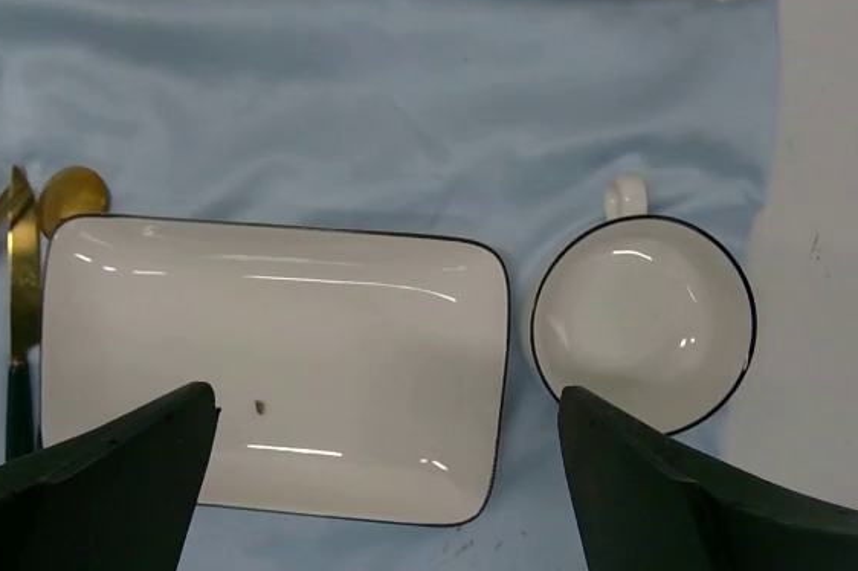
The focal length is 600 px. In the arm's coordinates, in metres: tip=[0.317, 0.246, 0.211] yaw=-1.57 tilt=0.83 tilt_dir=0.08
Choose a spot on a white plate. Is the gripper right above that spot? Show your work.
White plate: pixel (351, 350)
Where the gripper would land: (427, 342)
Offset right in the image ≈ -0.042 m
Offset up in the image ≈ -0.005 m
Image right, in the arm's axes = (cos(yaw), sin(yaw)) = (cos(-1.57), sin(-1.57)) = (0.001, -1.000)
Image up, in the arm's axes = (-sin(yaw), cos(yaw)) = (1.000, 0.001)
Move = offset right * image right + offset up * image up = -0.042 * (0.001, -1.000) + (-0.005) * (1.000, 0.001) = (-0.005, 0.042) m
New position = tip + move = (0.317, 0.246) + (-0.005, 0.042) = (0.312, 0.288) m
Distance to move = sqrt((-0.005)^2 + 0.042^2) = 0.042 m
Lined up (within 0.02 m)? 0.042 >= 0.02, so no
